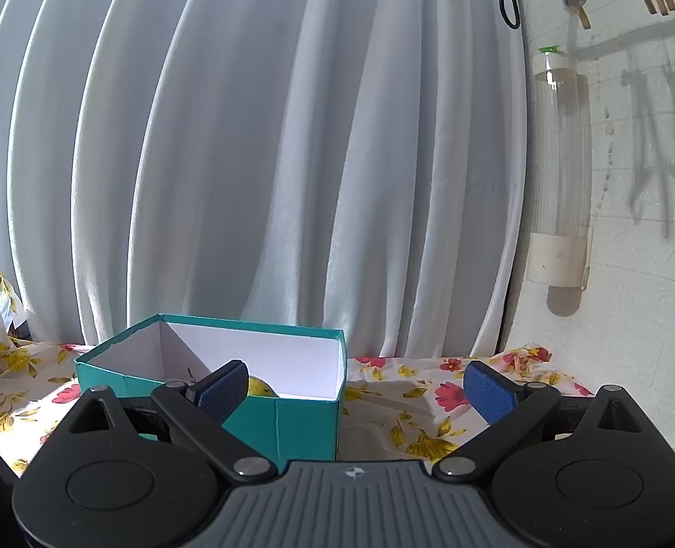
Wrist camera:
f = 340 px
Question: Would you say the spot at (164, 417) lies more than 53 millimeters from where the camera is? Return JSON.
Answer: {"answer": true}

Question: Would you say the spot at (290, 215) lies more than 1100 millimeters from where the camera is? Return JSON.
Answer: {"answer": false}

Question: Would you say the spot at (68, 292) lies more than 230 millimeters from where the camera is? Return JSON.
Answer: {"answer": true}

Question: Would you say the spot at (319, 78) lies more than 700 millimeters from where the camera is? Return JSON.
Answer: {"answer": false}

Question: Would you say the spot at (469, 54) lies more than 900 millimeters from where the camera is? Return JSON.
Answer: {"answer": false}

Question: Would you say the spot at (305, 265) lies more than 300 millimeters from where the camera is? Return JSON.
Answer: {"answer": true}

